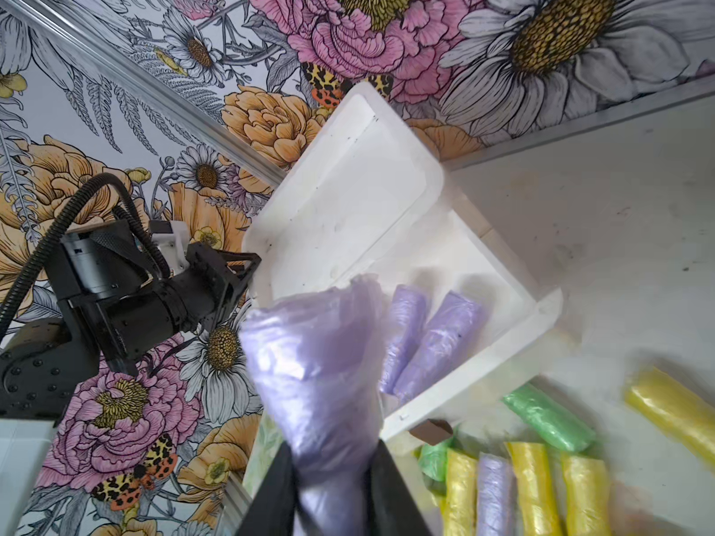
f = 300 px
Work out whether point 36,114 or point 320,274 is the more distant one.
Point 36,114.
Distance between point 245,186 and point 36,114 please
(in cm) No need to be exact.
39 centimeters.
Need depth of point 553,131 from the camera. (in cm) No need to be exact.
49 centimeters.
Between point 138,270 and point 181,196, what's closest to the camera?
Point 138,270.
Does the gap between the lens and point 109,488 exceed 40 centimeters?
Yep.
